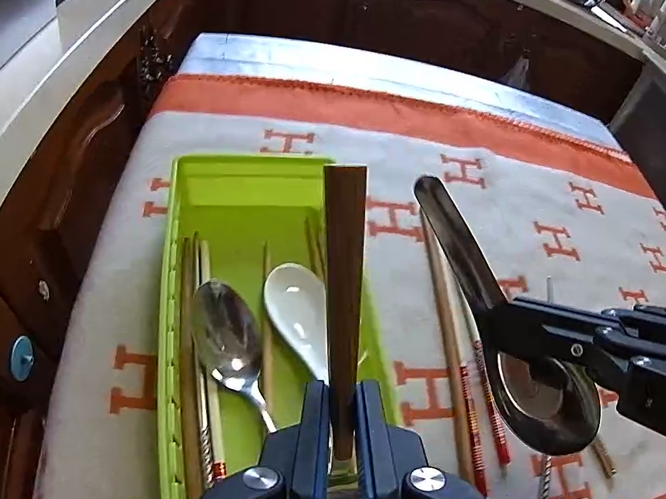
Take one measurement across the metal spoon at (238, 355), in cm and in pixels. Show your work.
Actual size ≈ 3.5 cm
Edges: (200, 362), (261, 352)
Size in pixels = sqrt((261 - 200)^2 + (362 - 352)^2) = 62 px
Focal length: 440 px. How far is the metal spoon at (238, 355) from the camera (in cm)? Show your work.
Distance = focal length * actual size / size in pixels = 440 * 3.5 / 62 = 24.8 cm
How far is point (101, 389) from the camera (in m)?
0.227
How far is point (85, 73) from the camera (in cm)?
29.6
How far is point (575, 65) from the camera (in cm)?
89.5
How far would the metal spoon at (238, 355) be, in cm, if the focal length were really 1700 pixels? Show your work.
Distance = focal length * actual size / size in pixels = 1700 * 3.5 / 62 = 96.0 cm
